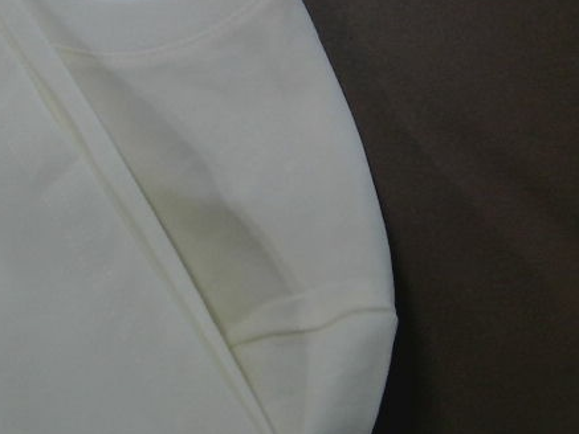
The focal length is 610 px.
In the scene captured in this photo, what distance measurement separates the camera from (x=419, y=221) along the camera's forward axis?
0.619 feet

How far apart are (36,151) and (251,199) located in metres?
0.081

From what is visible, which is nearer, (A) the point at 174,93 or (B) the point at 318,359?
(B) the point at 318,359

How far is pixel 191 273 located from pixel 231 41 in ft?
0.257

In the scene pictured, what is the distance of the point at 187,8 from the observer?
20.6cm

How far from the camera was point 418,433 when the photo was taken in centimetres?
18.4

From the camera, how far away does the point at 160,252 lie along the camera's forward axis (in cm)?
19.9

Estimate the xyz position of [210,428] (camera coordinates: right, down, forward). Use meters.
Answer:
(-0.024, 0.064, 0.186)

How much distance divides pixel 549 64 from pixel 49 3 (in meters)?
0.170

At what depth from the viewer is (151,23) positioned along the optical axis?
20.8 cm

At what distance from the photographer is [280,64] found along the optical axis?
0.655ft

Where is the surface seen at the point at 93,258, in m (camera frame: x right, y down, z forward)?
(-0.066, 0.014, 0.204)

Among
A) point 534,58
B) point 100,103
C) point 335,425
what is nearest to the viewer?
point 335,425

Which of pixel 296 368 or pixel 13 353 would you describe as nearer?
pixel 296 368

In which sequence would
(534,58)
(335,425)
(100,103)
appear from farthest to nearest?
(100,103) > (534,58) > (335,425)

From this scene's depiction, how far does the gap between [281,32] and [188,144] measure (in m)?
0.048

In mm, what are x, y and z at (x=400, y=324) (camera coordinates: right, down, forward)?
(33, 32, 187)

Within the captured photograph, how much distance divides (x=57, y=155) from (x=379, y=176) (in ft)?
0.365

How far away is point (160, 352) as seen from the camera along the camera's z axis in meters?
0.195

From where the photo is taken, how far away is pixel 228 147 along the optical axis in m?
0.199

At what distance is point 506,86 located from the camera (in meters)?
0.188

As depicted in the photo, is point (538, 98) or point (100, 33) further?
point (100, 33)

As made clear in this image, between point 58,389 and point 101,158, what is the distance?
0.260ft
